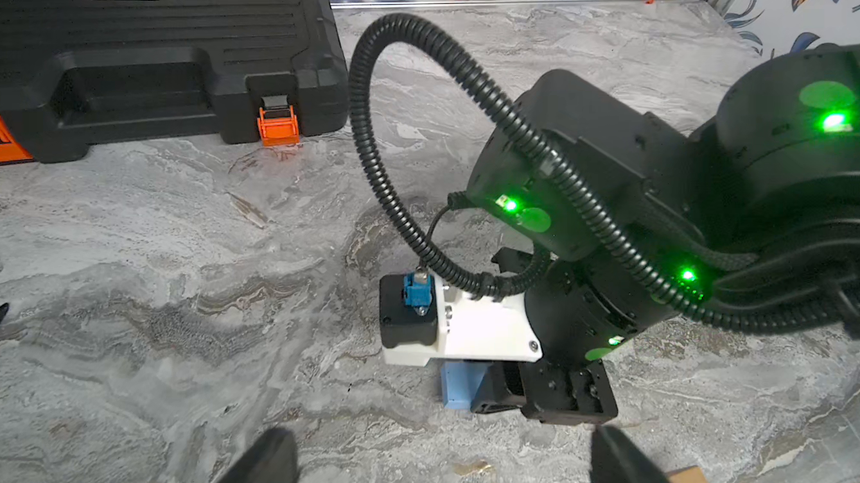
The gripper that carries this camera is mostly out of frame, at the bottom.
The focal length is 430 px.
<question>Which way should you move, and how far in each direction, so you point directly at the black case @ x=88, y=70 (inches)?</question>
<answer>left: 12.2 in / up: 0.8 in</answer>
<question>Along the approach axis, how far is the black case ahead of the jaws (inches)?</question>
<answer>12.7 in</answer>
